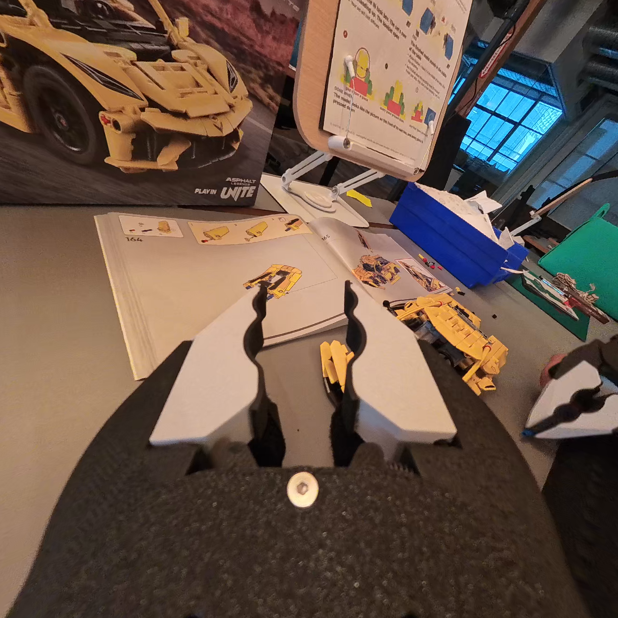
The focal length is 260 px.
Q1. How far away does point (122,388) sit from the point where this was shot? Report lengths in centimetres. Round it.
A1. about 16 centimeters

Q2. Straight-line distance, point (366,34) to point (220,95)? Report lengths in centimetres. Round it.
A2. about 21 centimeters

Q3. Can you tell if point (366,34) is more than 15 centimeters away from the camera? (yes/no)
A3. yes

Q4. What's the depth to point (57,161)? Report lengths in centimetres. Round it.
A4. about 22 centimeters

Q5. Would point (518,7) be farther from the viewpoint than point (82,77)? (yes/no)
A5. yes

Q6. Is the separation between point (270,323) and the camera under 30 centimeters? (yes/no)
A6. yes

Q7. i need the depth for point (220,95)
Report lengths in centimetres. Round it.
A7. about 27 centimeters

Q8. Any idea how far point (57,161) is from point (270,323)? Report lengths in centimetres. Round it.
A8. about 23 centimeters

